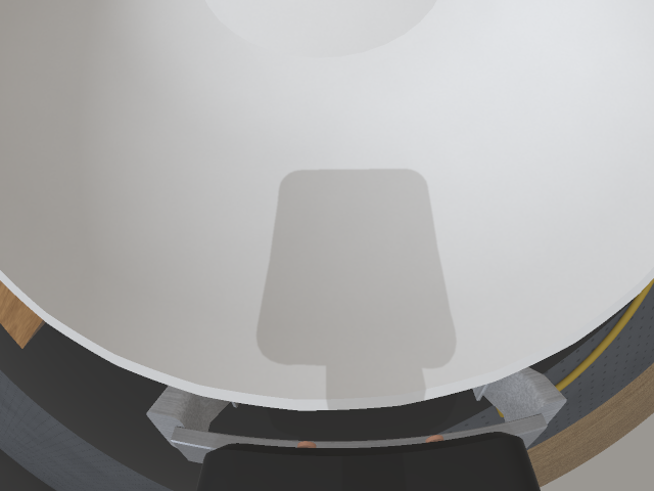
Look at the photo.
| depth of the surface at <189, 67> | 68 millimeters |
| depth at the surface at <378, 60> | 71 millimeters |
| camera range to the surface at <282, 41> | 69 millimeters |
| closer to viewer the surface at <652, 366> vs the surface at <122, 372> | the surface at <122, 372> |
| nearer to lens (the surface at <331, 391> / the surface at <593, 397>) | the surface at <331, 391> |
